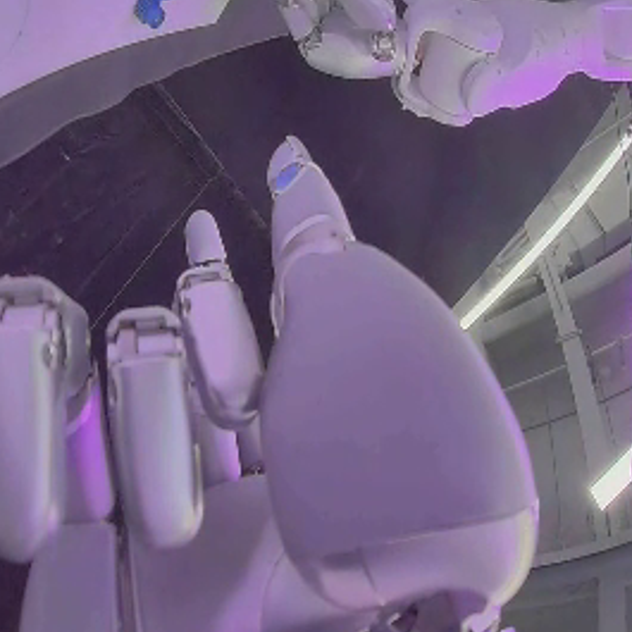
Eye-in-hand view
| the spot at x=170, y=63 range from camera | 32 cm |
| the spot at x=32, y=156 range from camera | 47 cm |
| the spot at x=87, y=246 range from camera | 62 cm |
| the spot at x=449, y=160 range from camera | 108 cm |
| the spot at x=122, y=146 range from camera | 66 cm |
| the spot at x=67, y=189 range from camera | 56 cm |
